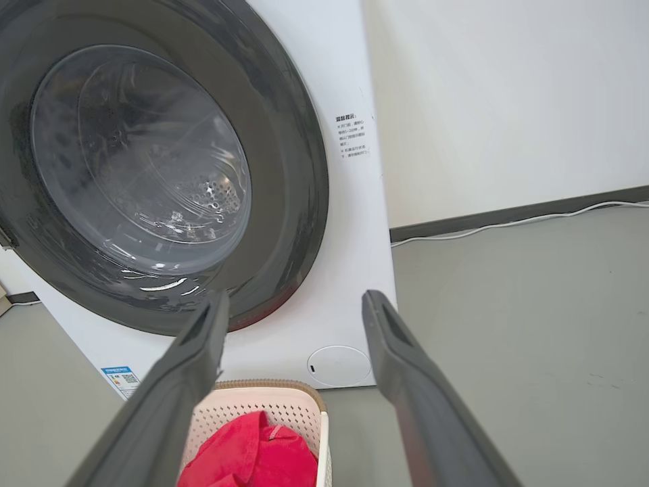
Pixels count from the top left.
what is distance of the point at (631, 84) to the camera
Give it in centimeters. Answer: About 85 cm
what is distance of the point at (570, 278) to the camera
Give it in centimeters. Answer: About 78 cm
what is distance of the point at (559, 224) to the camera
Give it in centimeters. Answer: About 98 cm
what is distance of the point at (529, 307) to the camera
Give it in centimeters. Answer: About 73 cm
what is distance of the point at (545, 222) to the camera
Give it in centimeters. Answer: About 99 cm
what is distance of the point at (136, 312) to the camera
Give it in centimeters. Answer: About 48 cm
